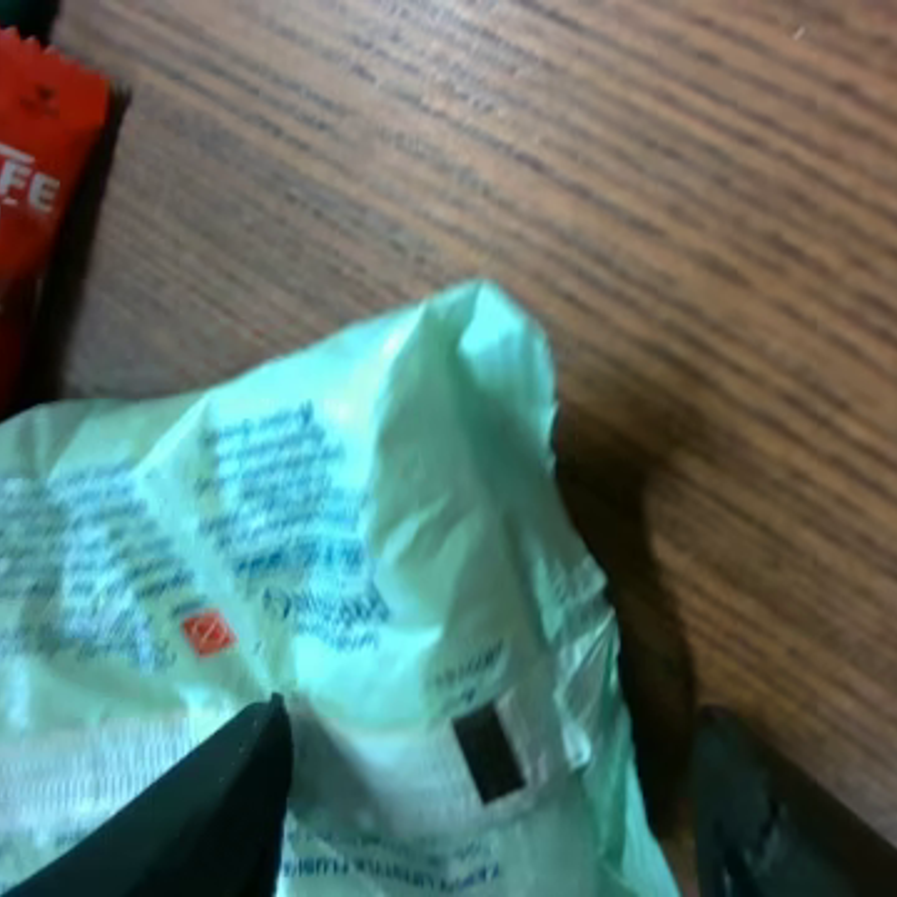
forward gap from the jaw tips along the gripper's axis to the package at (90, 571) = 1.0cm
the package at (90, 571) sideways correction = left 4.8cm
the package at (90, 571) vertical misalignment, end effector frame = up 1.7cm
